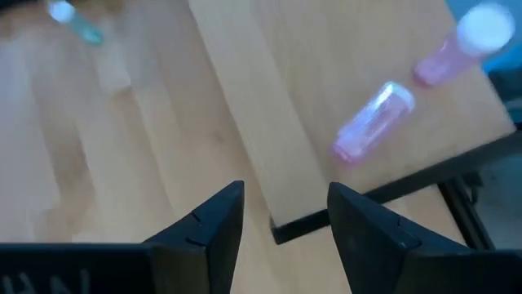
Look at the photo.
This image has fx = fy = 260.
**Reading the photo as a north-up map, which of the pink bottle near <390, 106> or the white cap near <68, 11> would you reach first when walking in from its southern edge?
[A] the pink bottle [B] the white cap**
[A] the pink bottle

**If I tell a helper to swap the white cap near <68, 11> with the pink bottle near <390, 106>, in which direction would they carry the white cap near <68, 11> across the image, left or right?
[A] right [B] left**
[A] right

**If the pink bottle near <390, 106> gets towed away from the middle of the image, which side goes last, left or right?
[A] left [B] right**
[A] left

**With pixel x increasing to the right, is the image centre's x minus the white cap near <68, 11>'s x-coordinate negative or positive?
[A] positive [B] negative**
[A] positive

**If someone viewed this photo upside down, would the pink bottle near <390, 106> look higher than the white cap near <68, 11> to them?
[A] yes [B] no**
[A] yes

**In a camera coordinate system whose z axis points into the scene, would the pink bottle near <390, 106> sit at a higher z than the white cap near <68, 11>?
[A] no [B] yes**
[A] no

